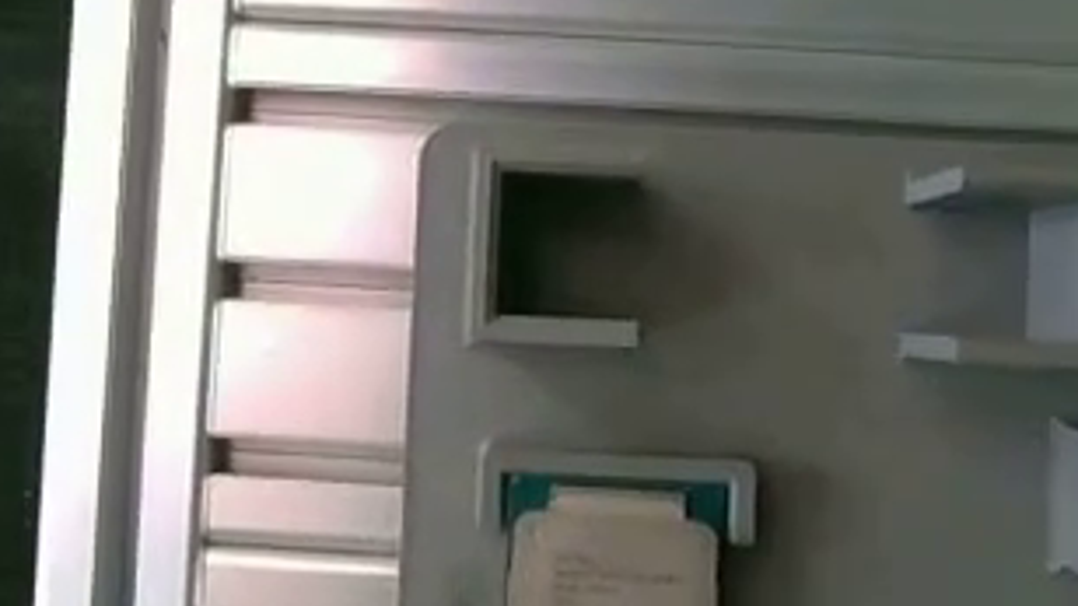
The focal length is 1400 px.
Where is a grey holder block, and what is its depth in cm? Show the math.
Position in the image: (1041, 239)
Endpoints: (1011, 367), (1020, 171)
Span in pixels = √((1020 - 1011)² + (367 - 171)²) = 196 px
Actual span ≈ 3.8 cm
Distance = focal length · actual span / span in pixels = 1400 · 3.8 / 196 = 27.1 cm
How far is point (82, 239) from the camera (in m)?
0.32
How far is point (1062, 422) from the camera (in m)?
0.30
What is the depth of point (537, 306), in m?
0.31
